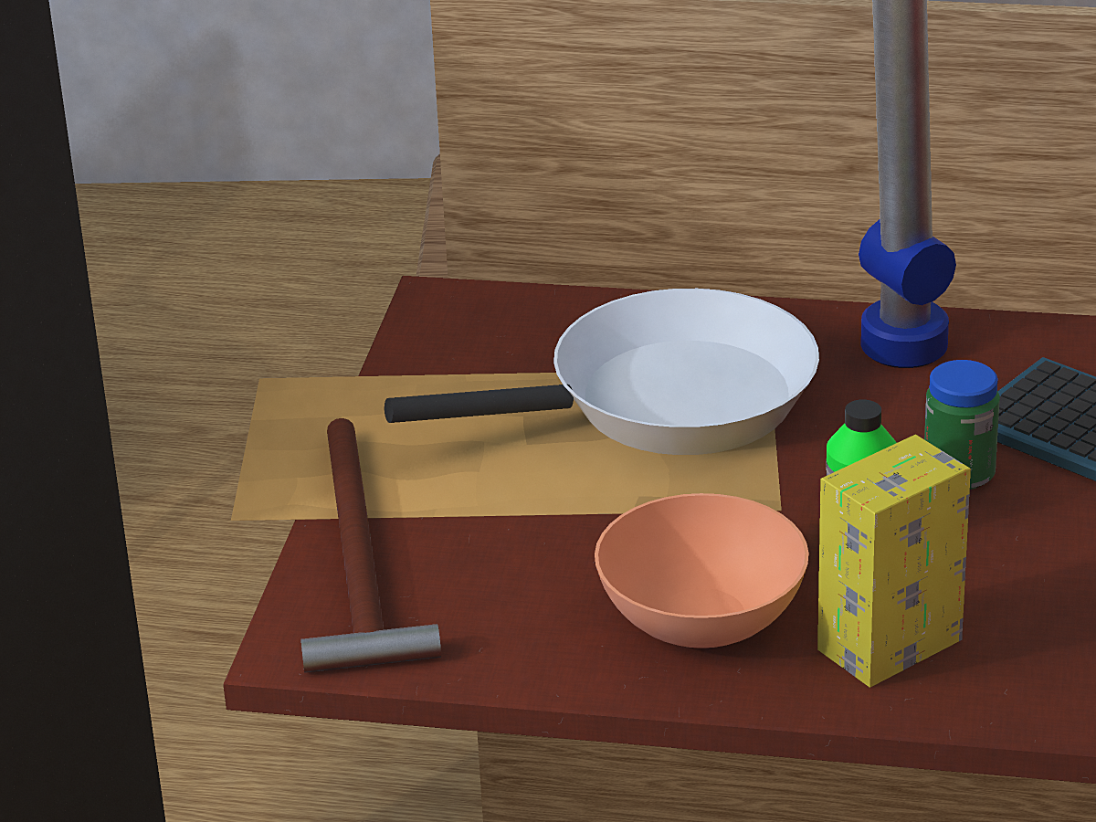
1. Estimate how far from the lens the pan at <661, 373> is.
Roughly 2.65 meters.
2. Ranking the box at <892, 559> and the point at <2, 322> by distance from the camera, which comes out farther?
The point at <2, 322>.
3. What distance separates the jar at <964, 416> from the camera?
Roughly 2.43 meters.
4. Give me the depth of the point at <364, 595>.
Roughly 2.34 meters.
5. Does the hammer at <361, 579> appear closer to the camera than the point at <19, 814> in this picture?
Yep.
